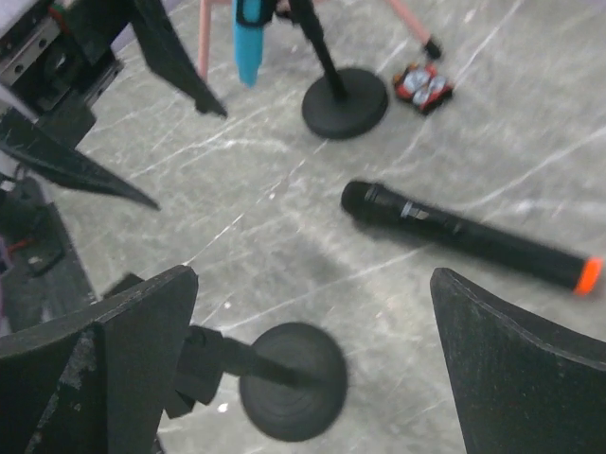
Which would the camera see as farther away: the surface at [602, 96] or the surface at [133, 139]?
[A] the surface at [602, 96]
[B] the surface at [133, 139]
[B]
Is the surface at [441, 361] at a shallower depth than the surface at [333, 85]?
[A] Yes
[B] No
[A]
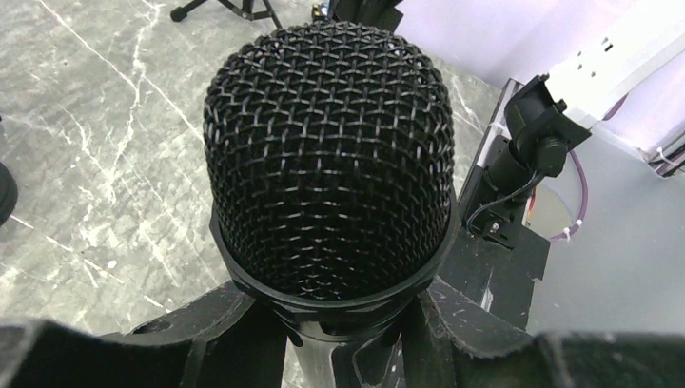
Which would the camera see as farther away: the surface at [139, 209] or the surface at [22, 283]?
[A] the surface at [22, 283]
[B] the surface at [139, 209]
[B]
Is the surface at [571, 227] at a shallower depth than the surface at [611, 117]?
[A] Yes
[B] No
[A]
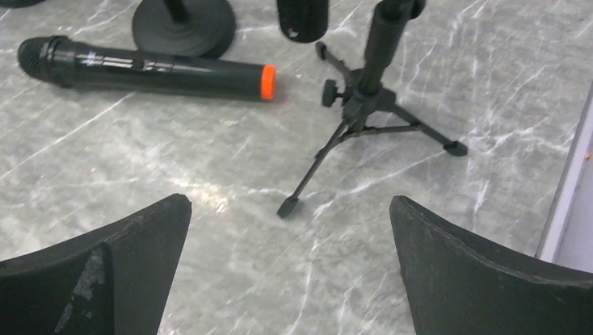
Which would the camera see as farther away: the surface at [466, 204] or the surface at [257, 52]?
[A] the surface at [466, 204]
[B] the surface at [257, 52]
[B]
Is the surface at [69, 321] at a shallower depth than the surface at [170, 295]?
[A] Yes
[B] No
[A]
